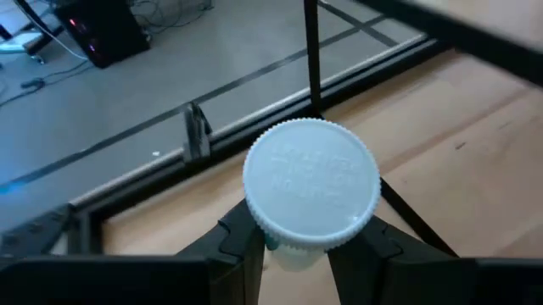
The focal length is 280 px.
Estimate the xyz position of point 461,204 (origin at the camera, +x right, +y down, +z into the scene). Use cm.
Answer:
(14.2, 3.8, 20.4)

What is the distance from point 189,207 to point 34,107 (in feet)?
8.373

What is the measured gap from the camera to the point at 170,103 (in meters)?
1.765

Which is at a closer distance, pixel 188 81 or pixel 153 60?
pixel 188 81

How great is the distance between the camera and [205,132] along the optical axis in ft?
0.926

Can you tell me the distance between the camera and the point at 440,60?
30.3cm

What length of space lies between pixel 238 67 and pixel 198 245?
6.295ft

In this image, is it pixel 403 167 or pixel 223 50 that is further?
pixel 223 50

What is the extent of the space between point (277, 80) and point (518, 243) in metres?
1.615

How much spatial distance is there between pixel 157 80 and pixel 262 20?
0.958 m

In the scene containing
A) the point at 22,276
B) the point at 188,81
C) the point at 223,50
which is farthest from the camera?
the point at 223,50

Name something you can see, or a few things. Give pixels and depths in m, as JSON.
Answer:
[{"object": "white-capped bottle", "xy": [311, 186], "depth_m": 0.064}]

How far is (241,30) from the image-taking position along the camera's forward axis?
2.183 m

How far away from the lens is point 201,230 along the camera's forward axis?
0.776 feet

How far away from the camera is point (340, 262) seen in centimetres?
8.3

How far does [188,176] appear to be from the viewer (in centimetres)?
26.5

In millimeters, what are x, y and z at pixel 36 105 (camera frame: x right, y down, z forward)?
(-1820, -378, 2085)

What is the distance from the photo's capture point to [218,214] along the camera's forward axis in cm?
24.2
